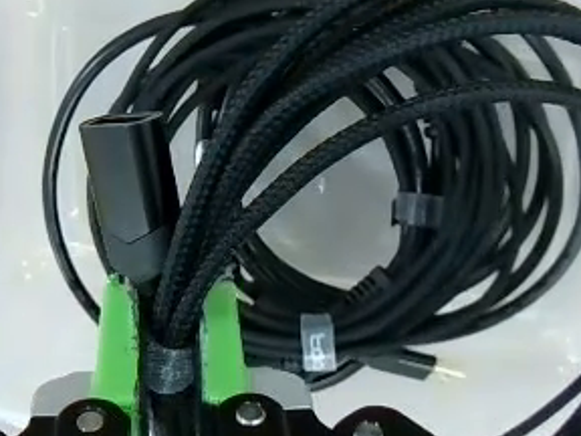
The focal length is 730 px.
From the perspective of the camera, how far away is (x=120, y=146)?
132mm

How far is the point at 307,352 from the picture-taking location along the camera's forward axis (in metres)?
0.245

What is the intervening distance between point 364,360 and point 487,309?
0.175ft

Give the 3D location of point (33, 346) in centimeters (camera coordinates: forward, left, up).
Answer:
(33.4, 12.2, -6.4)

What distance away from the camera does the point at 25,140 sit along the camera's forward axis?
1.128 ft

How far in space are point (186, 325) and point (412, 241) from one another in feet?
0.436

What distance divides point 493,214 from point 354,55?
0.133m

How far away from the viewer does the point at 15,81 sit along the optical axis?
13.10 inches

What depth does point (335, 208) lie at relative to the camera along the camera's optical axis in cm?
32.7

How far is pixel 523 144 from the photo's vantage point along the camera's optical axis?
0.271m

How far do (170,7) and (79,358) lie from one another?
0.169 metres

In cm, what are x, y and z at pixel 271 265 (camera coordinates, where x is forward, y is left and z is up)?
(29.5, 0.7, -1.9)

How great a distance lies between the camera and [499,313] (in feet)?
0.915

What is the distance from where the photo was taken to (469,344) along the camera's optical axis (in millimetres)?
328

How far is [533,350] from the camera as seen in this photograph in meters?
0.329

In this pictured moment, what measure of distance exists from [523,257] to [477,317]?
38 millimetres

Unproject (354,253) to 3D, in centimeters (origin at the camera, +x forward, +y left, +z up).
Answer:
(33.3, -2.9, -1.6)
